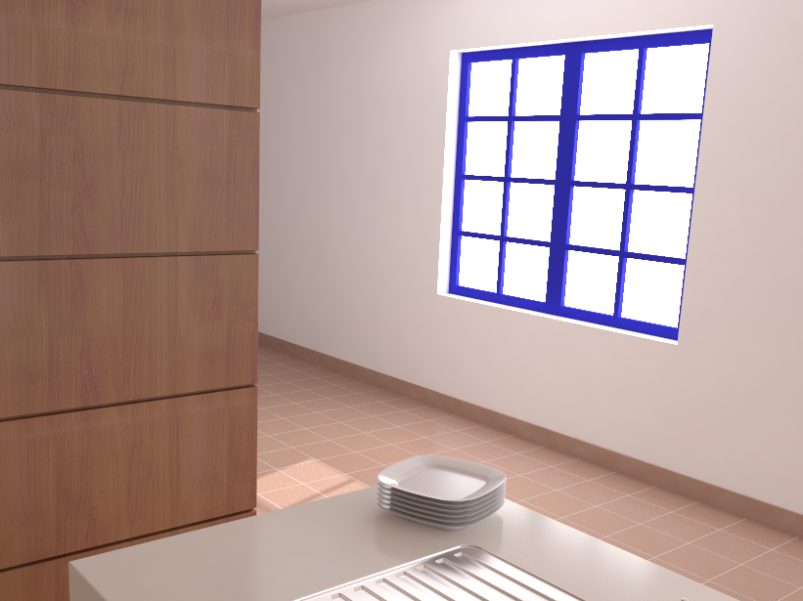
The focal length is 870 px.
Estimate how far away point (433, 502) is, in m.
1.707
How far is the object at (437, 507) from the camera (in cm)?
172.1
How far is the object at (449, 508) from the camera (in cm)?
171.9
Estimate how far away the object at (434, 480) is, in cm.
171.5
